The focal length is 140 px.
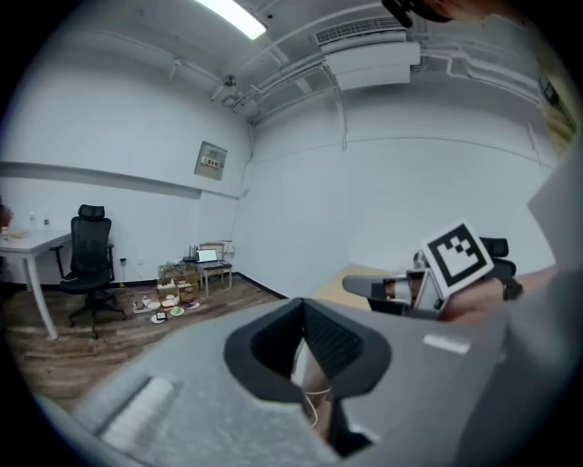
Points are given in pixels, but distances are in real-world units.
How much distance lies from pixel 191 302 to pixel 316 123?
2867 millimetres

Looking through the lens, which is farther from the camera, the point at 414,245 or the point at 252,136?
the point at 252,136

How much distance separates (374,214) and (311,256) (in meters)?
0.83

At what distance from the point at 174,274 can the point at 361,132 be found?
2983mm

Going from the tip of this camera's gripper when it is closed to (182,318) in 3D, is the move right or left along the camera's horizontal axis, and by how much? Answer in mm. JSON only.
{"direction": "left", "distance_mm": 1137}

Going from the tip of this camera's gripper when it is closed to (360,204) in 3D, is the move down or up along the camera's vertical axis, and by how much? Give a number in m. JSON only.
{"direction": "up", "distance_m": 0.334}

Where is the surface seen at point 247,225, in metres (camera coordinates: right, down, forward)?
(-0.795, -0.101, 2.283)

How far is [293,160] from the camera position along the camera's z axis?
1835 mm

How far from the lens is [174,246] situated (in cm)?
168.5

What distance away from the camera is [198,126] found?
5.230ft

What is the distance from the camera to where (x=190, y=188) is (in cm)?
178.2

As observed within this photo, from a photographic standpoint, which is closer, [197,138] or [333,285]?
[333,285]

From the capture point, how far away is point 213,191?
205.8 centimetres

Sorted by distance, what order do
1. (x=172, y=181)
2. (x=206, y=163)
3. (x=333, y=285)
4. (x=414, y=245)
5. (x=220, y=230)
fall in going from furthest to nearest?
(x=220, y=230) > (x=206, y=163) > (x=172, y=181) > (x=414, y=245) > (x=333, y=285)

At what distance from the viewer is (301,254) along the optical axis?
1699 millimetres

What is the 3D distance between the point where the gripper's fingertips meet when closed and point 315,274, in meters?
1.55

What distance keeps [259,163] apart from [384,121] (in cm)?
196.8

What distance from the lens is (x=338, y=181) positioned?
1482 millimetres

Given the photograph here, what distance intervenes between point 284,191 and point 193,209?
1.46 metres

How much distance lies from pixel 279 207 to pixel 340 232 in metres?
0.93

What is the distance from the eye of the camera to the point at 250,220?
2.24 meters

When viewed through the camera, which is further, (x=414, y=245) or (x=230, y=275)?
(x=230, y=275)

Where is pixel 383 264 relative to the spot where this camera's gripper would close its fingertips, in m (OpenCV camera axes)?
(0.870, 0.272, 1.078)

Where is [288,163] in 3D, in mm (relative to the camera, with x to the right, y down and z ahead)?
(-81, -989, 1886)

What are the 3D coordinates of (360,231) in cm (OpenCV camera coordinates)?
(68.0, -0.4, 133.4)

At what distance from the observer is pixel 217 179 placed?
206.2 centimetres

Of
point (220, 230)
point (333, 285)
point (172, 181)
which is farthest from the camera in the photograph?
point (220, 230)
